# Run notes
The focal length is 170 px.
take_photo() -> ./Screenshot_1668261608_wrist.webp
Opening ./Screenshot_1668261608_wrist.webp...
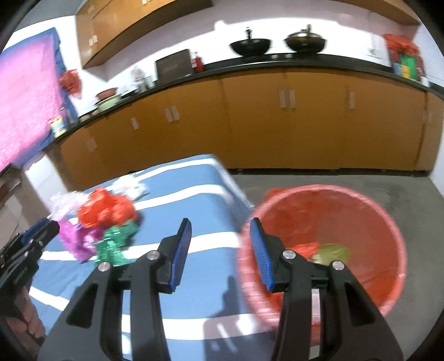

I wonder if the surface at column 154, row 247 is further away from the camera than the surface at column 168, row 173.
No
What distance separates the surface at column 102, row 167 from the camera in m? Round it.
I'd say 1.29 meters.
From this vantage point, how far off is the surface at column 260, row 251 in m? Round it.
Close to 0.09 meters.
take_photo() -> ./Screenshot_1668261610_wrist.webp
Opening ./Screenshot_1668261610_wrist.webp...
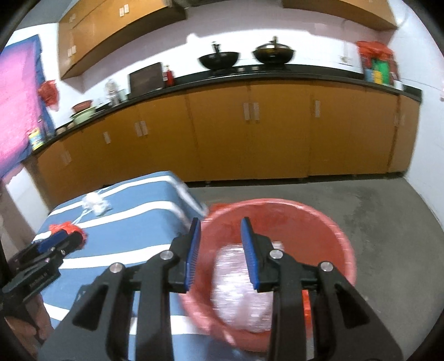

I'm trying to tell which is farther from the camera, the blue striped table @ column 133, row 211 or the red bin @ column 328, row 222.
I'd go with the blue striped table.
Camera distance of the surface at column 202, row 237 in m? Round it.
The surface at column 202, row 237 sits about 0.30 meters away.
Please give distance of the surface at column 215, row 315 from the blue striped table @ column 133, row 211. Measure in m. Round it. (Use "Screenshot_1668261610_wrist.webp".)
0.30 meters
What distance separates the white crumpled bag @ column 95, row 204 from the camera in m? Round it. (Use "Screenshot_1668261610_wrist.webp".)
0.37 meters.
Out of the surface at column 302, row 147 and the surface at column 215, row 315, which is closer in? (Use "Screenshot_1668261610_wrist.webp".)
The surface at column 215, row 315 is closer to the camera.
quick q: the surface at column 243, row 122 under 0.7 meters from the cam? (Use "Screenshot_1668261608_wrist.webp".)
No
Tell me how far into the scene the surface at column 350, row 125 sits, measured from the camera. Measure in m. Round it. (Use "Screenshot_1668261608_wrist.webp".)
About 0.78 meters from the camera.
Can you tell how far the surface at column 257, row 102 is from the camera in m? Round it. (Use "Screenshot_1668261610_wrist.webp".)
Its depth is about 0.90 meters.
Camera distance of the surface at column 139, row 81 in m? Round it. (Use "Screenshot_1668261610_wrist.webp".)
1.35 meters from the camera.
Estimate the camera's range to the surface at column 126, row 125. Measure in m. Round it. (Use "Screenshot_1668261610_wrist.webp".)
The depth is 1.10 meters.
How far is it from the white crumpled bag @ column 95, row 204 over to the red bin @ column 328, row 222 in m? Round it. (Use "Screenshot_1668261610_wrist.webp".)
The distance is about 0.55 meters.
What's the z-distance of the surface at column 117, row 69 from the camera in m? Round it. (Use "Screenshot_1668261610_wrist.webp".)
Approximately 1.34 meters.
